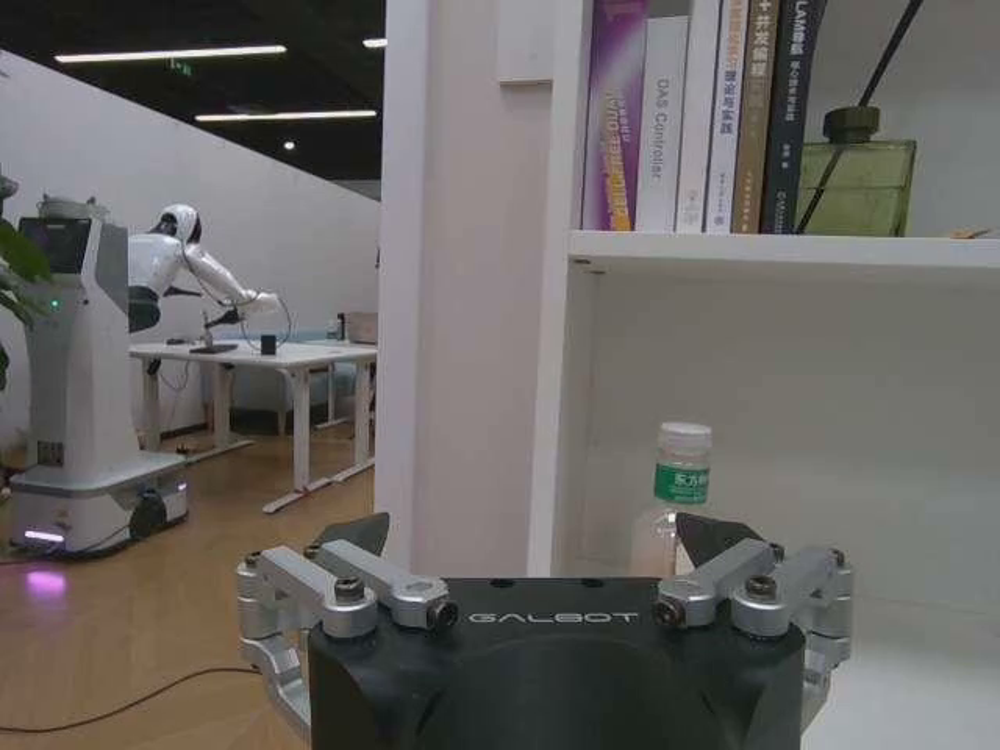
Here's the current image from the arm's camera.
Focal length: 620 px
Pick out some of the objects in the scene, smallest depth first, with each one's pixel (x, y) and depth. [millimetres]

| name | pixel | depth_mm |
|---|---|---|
| brown book | [763, 22] | 447 |
| white book | [736, 39] | 453 |
| black book | [782, 175] | 456 |
| white book | [703, 24] | 457 |
| clear plastic bottle | [682, 474] | 462 |
| white book | [666, 36] | 470 |
| purple book | [611, 163] | 491 |
| green glass bottle | [867, 192] | 495 |
| white mobile robot | [89, 486] | 2292 |
| black cup | [267, 341] | 3113 |

